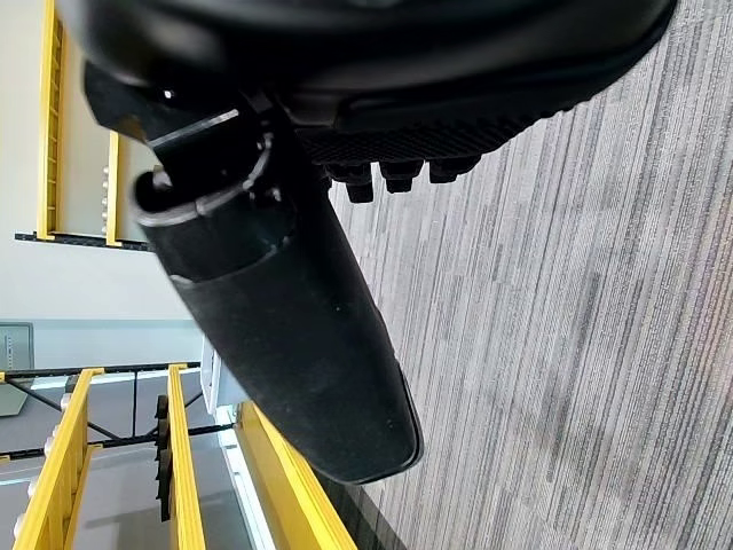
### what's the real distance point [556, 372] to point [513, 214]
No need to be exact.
325 mm.

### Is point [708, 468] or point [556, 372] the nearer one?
Point [708, 468].

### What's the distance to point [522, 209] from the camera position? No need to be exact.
704 mm.

